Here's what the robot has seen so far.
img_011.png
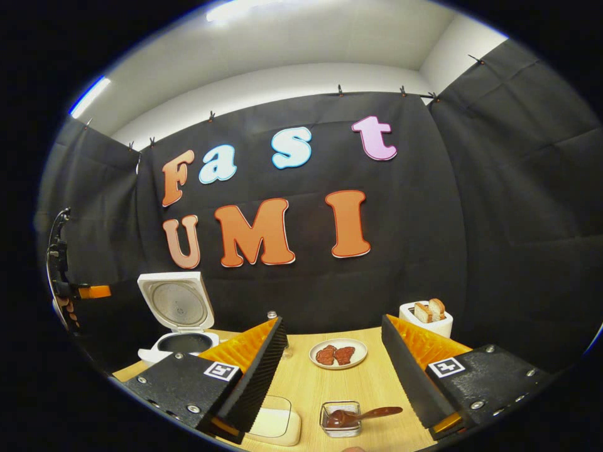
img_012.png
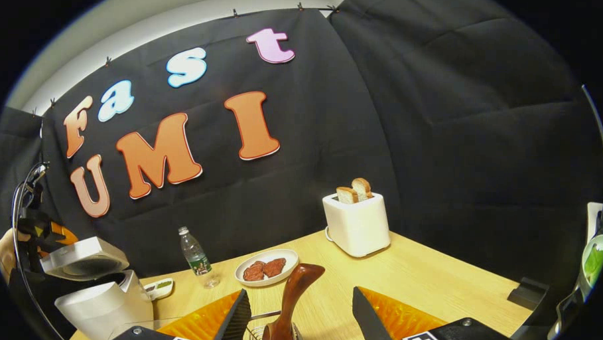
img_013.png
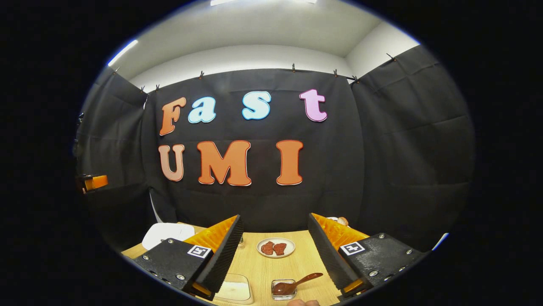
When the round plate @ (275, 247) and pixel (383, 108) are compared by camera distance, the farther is pixel (383, 108).
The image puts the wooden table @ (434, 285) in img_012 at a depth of 285 mm.
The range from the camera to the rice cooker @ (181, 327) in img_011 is 505 mm.
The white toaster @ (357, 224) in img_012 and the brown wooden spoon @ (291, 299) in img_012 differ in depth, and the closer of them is the brown wooden spoon.
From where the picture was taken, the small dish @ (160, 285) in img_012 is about 530 mm away.
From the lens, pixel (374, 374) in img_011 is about 391 mm away.
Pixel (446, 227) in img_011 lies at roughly 688 mm from the camera.
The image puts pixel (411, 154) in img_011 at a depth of 734 mm.
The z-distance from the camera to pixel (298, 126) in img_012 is 803 mm.
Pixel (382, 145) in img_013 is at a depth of 644 mm.
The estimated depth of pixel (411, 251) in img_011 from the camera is 719 mm.
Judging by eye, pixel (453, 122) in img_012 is 565 mm from the camera.
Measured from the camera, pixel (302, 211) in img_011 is 802 mm away.
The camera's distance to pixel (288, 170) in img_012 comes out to 794 mm.
